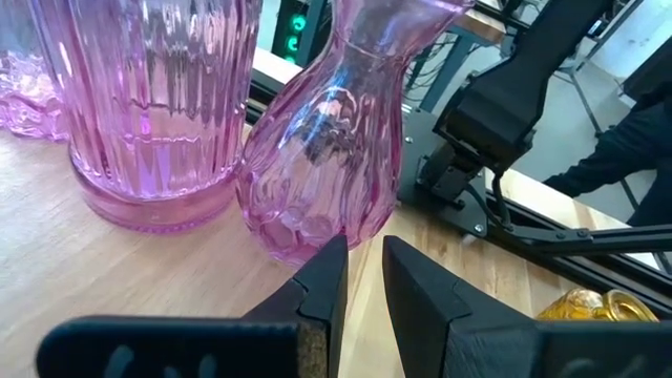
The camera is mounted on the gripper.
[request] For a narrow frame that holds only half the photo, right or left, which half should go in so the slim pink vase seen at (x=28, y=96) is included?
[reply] left
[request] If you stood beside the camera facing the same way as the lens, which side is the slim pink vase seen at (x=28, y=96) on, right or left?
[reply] left
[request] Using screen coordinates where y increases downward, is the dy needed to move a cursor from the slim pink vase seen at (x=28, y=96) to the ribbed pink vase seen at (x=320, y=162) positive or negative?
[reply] positive
